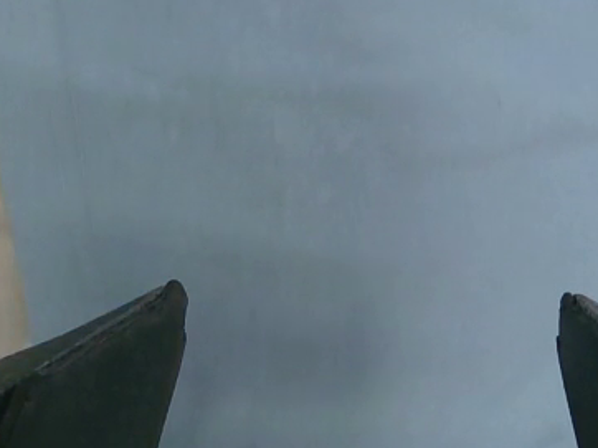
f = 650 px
Estimate how far the cloth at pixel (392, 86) sits to the left or right of the gripper tips. Use centimeters. Tell me briefly.

Close to 0.3 centimetres right.

After going 9 centimetres forward, am I still short of the cloth? (yes/no)

Yes

